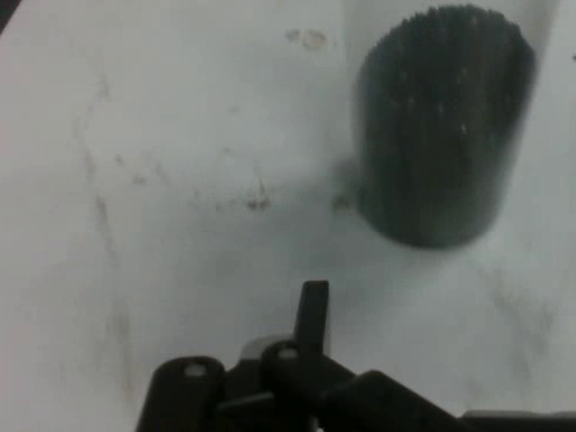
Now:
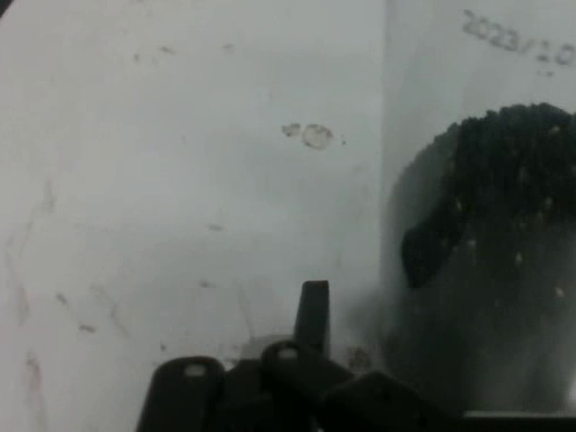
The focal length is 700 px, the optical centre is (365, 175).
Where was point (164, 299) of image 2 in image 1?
[195, 161]
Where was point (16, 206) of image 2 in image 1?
[80, 93]
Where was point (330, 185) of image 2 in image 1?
[323, 78]
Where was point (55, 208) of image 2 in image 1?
[109, 95]
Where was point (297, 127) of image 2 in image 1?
[297, 33]
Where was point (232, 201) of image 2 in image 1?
[246, 90]
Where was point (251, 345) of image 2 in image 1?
[260, 193]
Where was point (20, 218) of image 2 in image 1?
[83, 102]
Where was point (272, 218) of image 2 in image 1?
[277, 104]
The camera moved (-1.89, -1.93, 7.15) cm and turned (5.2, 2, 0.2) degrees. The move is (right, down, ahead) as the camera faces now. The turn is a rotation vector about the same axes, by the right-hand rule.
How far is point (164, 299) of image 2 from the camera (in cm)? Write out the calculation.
In image 1: (195, 161)
Lens distortion: small
Corrected for the turn = (195, 161) rotated by (-5.2, -2, -0.2) degrees = (169, 225)
Disparity in y = 225 - 299 = -74 px
Pixels from centre = 225 - 175 = 50 px
Depth = (focal length * move down - pixels from centre * move ahead) / disparity = (700 * (-1.93) - 50 * 7.15) / (-74) = (-1351 - 357.5) / (-74) = -1708.5 / (-74) = 23.1 cm
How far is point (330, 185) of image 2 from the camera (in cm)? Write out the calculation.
In image 1: (323, 78)
Lens distortion: small
Corrected for the turn = (323, 78) rotated by (-5.2, -2, -0.2) degrees = (299, 142)
Disparity in y = 142 - 185 = -43 px
Pixels from centre = 142 - 175 = -33 px
Depth = (focal length * move down - pixels from centre * move ahead) / disparity = (700 * (-1.93) - (-33) * 7.15) / (-43) = (-1351 - (-235.95)) / (-43) = -1115.05 / (-43) = 25.9 cm
